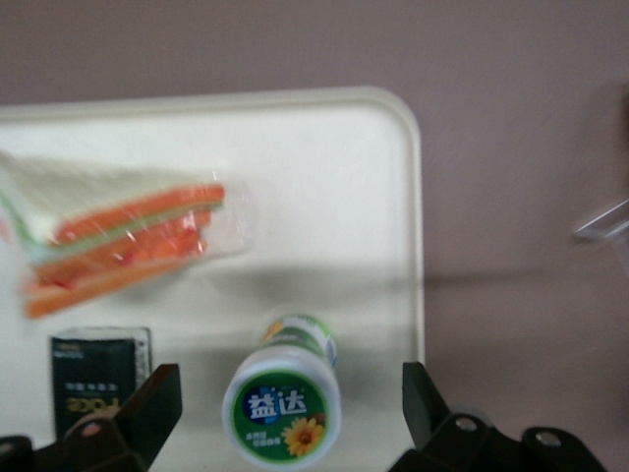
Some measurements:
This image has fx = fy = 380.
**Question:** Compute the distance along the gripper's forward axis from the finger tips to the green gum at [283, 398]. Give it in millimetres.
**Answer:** ~10 millimetres

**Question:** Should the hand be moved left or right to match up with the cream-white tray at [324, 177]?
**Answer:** Right

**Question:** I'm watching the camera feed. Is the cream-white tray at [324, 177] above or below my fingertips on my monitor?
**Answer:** Above

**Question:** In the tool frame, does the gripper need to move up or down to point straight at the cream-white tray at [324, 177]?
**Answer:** Up

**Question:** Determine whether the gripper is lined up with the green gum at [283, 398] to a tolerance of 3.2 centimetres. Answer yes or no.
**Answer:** Yes

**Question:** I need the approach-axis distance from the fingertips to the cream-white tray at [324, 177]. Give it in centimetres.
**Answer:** ~10.5 centimetres

